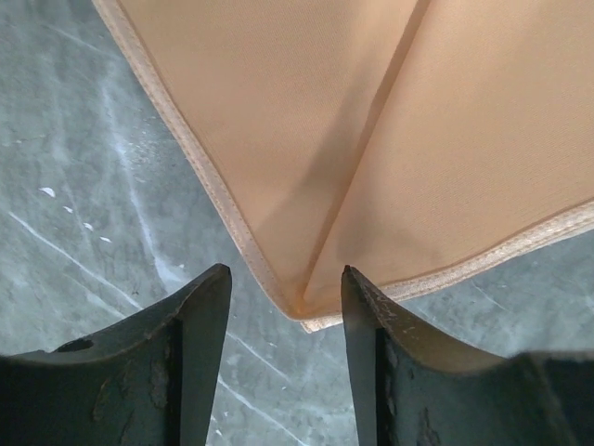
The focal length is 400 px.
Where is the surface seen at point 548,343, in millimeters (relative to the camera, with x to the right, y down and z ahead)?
(113, 54, 177)

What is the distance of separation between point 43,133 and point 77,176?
2.0 cm

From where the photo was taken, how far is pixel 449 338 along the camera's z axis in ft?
0.27

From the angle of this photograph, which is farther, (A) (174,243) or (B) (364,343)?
(A) (174,243)

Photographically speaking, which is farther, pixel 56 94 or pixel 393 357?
pixel 56 94

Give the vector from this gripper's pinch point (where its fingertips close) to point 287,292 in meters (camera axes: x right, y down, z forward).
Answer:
(0.001, 0.011, 0.023)

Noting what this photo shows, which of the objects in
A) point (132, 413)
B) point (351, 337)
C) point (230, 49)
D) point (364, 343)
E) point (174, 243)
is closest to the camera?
point (132, 413)

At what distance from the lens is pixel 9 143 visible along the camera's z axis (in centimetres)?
16.2

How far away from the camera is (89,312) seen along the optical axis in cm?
19.8

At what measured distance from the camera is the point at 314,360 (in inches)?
7.71

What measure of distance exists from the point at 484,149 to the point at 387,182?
3.5 cm

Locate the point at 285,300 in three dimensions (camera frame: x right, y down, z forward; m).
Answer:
(-0.005, 0.033, 0.173)

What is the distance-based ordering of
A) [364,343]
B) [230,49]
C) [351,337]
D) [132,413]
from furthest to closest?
[230,49] > [351,337] > [364,343] > [132,413]

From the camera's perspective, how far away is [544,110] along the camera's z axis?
0.433ft

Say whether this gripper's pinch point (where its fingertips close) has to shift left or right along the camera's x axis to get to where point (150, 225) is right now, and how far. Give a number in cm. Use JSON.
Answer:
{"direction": "left", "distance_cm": 5.8}

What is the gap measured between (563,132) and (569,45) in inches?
1.09

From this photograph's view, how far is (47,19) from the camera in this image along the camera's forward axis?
140 millimetres

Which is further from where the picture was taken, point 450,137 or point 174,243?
point 174,243

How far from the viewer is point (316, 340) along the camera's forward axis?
0.19 metres

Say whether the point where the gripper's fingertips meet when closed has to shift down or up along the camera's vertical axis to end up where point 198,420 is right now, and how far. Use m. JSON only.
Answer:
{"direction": "down", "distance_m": 0.033}

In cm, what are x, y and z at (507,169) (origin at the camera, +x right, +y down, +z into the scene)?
(7.5, -1.9, 14.1)

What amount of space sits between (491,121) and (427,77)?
0.089ft

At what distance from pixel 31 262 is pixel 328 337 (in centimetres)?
14.4

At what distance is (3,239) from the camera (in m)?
0.18

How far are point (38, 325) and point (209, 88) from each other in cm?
15.6

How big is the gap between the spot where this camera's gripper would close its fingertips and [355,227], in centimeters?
3.4

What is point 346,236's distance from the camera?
160 mm
